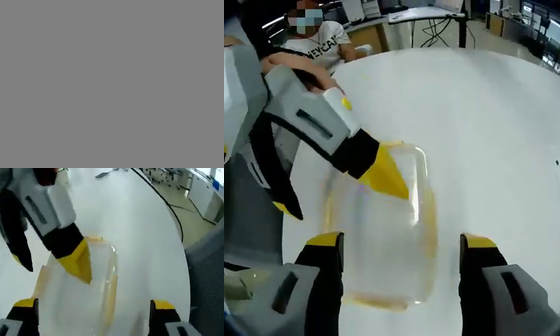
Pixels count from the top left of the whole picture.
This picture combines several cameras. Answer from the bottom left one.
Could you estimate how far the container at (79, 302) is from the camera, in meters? 0.177 meters
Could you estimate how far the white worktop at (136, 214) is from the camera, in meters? 0.300 meters
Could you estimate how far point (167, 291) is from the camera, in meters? 0.182 meters
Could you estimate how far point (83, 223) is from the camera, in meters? 0.289 meters
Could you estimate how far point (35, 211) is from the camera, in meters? 0.052 meters
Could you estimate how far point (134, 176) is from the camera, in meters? 0.506 meters
